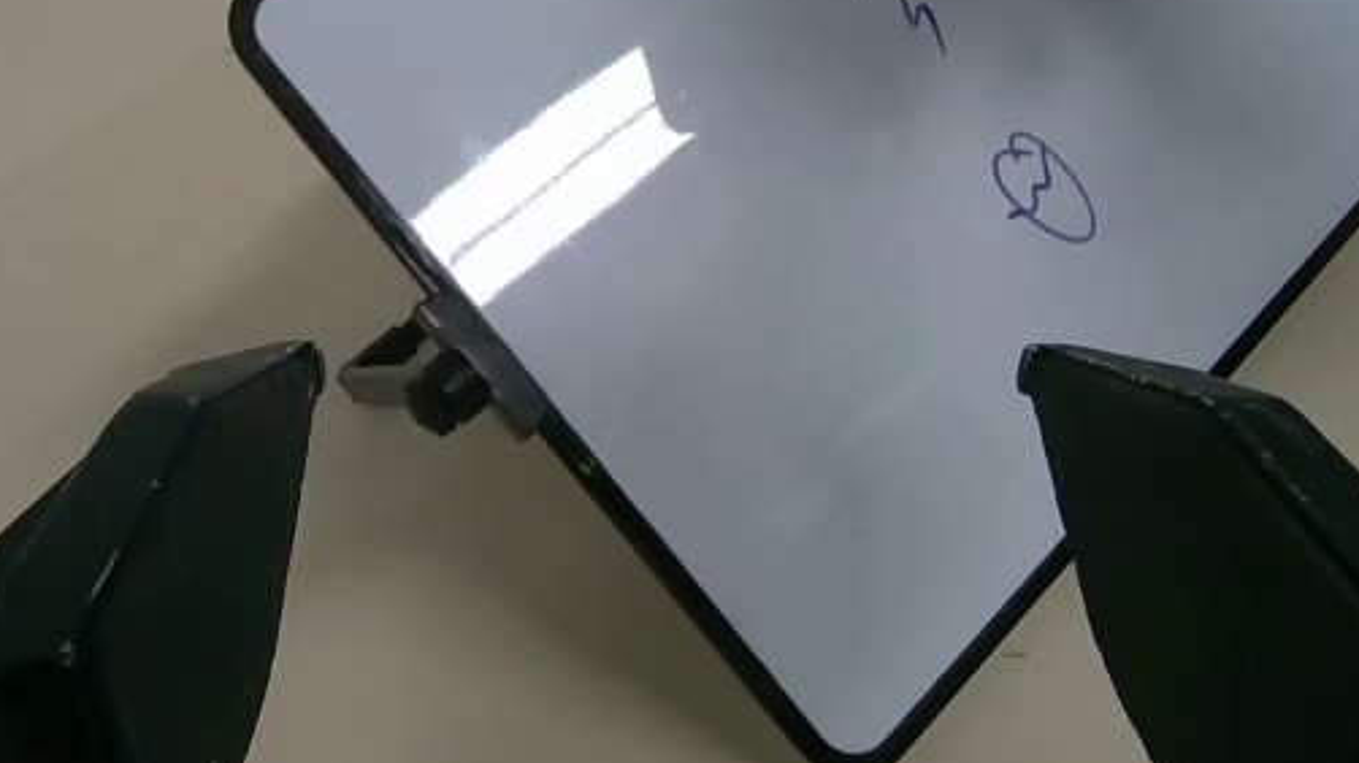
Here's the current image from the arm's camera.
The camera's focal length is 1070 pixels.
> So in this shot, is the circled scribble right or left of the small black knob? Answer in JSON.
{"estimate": "right"}
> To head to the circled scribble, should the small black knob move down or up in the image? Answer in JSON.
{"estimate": "up"}
